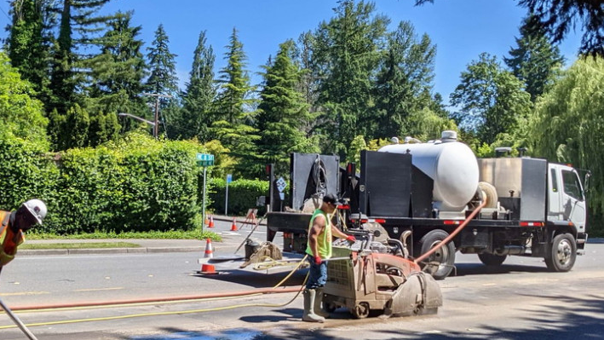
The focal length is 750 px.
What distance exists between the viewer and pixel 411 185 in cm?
1618

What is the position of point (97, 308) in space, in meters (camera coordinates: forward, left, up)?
(10.50, 2.91, -1.98)

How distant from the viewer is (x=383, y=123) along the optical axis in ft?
239

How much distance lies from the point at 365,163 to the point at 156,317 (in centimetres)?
692

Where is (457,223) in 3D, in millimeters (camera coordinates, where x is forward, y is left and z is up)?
(16567, -3369, -1175)

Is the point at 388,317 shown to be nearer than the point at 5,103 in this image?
Yes

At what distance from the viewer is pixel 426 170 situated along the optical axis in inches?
654

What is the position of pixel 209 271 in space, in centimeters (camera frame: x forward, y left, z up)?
(1519, 189, -207)

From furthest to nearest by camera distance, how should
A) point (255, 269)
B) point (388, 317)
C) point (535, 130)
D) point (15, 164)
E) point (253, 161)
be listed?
point (253, 161)
point (535, 130)
point (15, 164)
point (255, 269)
point (388, 317)

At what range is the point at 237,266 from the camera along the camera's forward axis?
16.6 metres

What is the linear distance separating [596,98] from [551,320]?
28.1 meters

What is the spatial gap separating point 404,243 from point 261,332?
22.9 ft

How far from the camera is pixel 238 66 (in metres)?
67.6

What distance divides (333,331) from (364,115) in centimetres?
6383

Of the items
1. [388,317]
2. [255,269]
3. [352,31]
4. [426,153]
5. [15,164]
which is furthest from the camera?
[352,31]

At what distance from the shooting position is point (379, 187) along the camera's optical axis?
15.8 m

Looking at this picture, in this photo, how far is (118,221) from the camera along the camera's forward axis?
2495 cm

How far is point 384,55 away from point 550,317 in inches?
2560

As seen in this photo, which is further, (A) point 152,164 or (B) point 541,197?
(A) point 152,164

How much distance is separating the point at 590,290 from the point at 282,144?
4332 centimetres

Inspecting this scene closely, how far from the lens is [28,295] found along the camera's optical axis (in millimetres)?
11406

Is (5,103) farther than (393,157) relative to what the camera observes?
Yes

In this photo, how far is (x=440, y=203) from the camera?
16.7m
